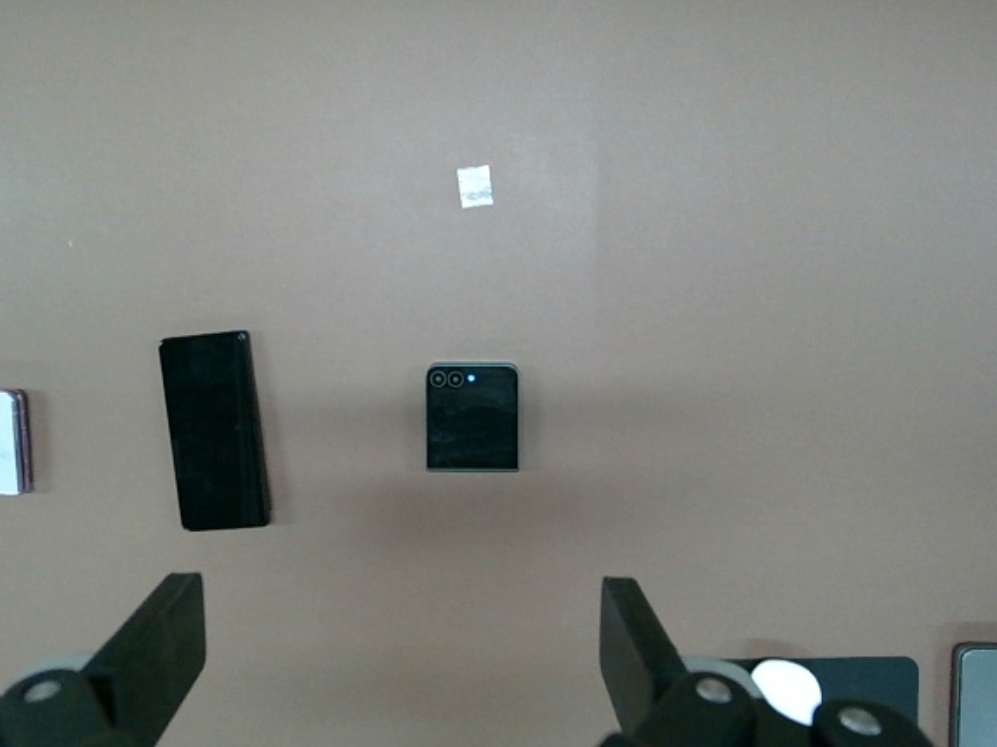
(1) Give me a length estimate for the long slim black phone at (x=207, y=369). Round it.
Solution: I'd guess 6 inches.
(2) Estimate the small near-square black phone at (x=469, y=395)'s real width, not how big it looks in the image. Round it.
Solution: Best guess: 3 inches.
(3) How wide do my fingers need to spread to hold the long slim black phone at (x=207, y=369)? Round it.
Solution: Somewhere near 3 inches.
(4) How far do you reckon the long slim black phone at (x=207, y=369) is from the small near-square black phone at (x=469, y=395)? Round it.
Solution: roughly 8 inches
